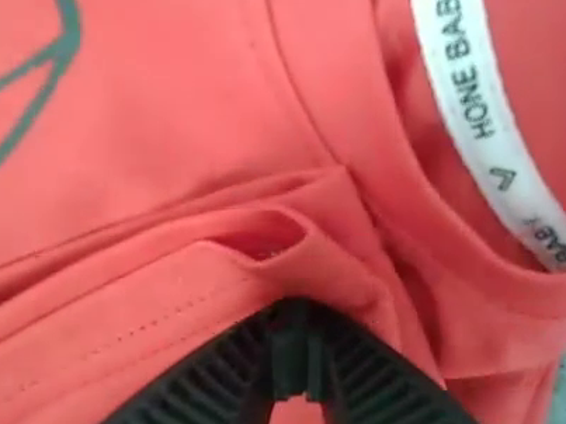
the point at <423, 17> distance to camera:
11.0 centimetres
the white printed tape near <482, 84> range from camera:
11.3 centimetres
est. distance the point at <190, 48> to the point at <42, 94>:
2.9 centimetres
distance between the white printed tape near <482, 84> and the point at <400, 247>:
3.5 centimetres
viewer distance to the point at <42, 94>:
12.2 centimetres
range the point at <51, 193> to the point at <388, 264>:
6.7 centimetres
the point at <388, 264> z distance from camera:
12.6 centimetres
